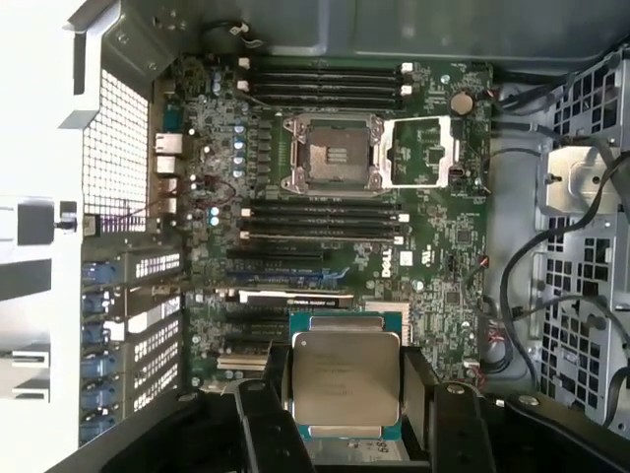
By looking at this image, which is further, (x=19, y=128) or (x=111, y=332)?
(x=19, y=128)

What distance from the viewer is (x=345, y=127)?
0.36 meters

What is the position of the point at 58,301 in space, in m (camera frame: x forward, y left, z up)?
(0.223, 0.149, -0.034)

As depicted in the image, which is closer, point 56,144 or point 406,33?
point 56,144

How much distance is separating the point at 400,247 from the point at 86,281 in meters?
0.26

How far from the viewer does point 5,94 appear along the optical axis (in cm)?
39.1

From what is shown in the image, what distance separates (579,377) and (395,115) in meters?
0.28

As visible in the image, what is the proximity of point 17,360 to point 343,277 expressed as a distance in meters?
0.32

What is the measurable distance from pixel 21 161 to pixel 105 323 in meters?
0.25

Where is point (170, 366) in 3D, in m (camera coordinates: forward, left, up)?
(0.346, 0.130, -0.111)

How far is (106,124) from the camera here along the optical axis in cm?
26.6

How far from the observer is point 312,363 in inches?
6.14

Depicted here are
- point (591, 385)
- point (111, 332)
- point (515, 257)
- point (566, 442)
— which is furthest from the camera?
point (515, 257)

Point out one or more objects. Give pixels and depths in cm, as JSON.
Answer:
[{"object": "cpu", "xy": [345, 383], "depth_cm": 15.6}, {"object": "metal load plate", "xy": [422, 152], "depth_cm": 36.5}]

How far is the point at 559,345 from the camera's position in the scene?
349 millimetres

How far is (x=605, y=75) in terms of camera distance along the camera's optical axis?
11.91 inches

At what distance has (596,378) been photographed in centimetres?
30.1

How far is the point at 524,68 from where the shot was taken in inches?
14.63
